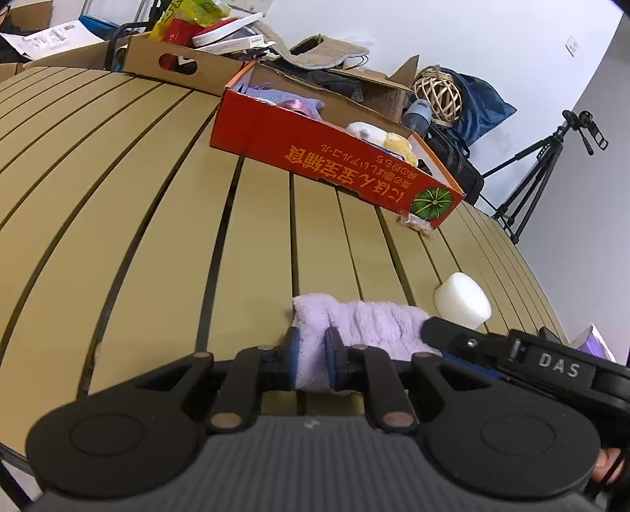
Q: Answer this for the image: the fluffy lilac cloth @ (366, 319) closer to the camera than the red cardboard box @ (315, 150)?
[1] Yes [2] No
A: 1
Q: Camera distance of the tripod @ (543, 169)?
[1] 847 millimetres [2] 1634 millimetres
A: 1
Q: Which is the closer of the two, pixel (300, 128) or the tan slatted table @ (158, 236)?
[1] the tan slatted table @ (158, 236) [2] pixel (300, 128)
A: 1
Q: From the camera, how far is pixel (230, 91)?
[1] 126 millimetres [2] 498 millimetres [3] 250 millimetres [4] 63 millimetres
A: 3
